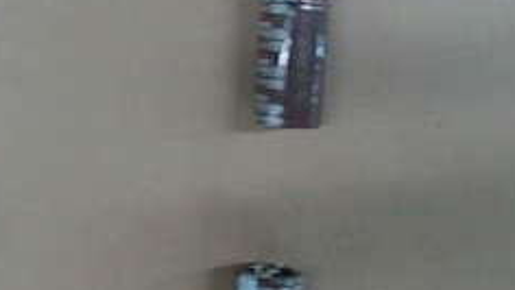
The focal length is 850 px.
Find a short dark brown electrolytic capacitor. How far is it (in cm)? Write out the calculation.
Position in the image: (291, 49)
Edges: (259, 56), (326, 59)
Apparent size = sqrt((326 - 259)^2 + (59 - 56)^2) = 67 px
True size: about 2.9 cm
Distance from the camera = focal length * true size / apparent size = 850 * 2.9 / 67 = 36.8 cm
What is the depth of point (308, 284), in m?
0.40
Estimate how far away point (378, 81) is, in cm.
39.6
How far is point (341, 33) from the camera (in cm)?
39.4
